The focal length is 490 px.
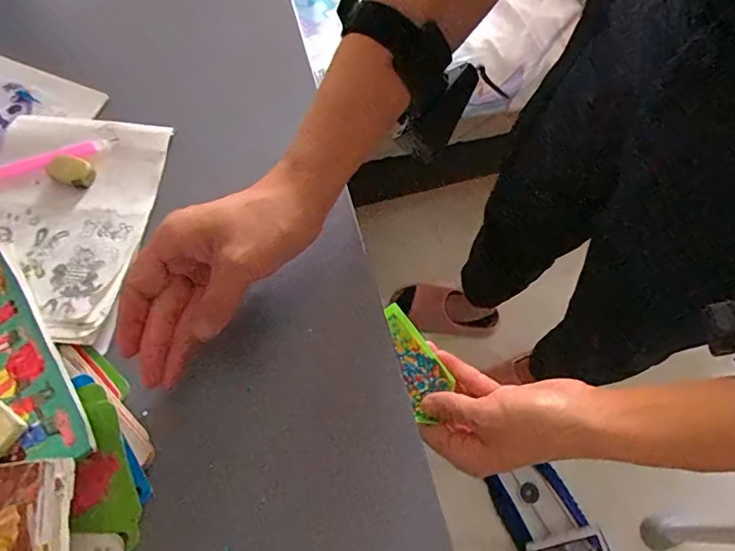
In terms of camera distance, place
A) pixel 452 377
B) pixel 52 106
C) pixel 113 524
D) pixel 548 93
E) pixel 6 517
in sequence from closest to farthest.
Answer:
pixel 6 517, pixel 113 524, pixel 452 377, pixel 52 106, pixel 548 93

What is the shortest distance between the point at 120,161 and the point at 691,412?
42.7 cm

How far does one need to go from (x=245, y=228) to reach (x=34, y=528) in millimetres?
186

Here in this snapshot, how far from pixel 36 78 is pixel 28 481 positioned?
1.111 feet

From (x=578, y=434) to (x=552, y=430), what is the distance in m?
0.015

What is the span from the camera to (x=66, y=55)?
0.501 meters

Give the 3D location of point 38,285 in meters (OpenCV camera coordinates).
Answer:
(-0.228, 0.007, 0.341)

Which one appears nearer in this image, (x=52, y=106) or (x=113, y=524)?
(x=113, y=524)

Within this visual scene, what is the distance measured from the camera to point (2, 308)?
327 millimetres

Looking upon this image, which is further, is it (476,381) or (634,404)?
(476,381)

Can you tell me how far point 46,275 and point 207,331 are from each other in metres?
0.143

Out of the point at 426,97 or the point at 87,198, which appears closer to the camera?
the point at 426,97

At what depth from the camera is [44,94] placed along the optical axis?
1.354 ft

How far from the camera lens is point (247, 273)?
0.929ft

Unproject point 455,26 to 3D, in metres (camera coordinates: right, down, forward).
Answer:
(0.055, -0.156, 0.308)

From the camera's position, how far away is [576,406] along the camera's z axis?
0.289 metres

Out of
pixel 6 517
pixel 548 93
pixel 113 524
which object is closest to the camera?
pixel 6 517

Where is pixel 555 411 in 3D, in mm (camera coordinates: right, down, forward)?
(111, 81, 292)

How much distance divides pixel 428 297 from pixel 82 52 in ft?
2.710

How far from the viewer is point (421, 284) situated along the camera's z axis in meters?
1.155

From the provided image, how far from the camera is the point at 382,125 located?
12.12 inches

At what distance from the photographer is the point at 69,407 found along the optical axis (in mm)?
290

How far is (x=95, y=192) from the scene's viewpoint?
383 millimetres
